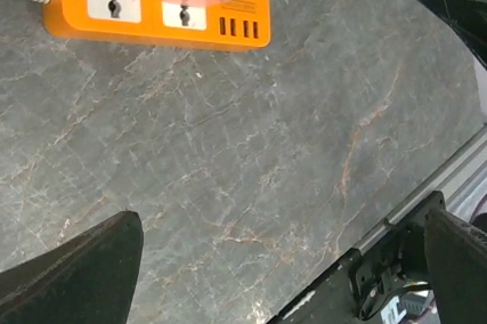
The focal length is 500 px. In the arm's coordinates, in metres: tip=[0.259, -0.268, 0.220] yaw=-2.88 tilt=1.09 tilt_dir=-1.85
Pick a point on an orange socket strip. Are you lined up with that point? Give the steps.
Orange socket strip: at (106, 7)
Going straight down, the gripper lands at: (41, 188)
Gap right in the picture ≈ 0.027 m
Gap up in the picture ≈ 0.107 m
Picture right, in the arm's axes = (cos(yaw), sin(yaw)) = (cos(-2.88), sin(-2.88)) = (-0.966, -0.259)
Picture up, in the arm's axes = (-sin(yaw), cos(yaw)) = (0.259, -0.966)
Move = gap right × picture right + gap up × picture up = 0.027 × (-0.966, -0.259) + 0.107 × (0.259, -0.966) = (0.002, -0.110) m
New position = tip + move = (0.259, -0.268) + (0.002, -0.110) = (0.261, -0.378) m
Length of the move = √(0.002² + (-0.110)²) = 0.110 m
Lined up (within 0.02 m)? 0.110 ≥ 0.02, so no
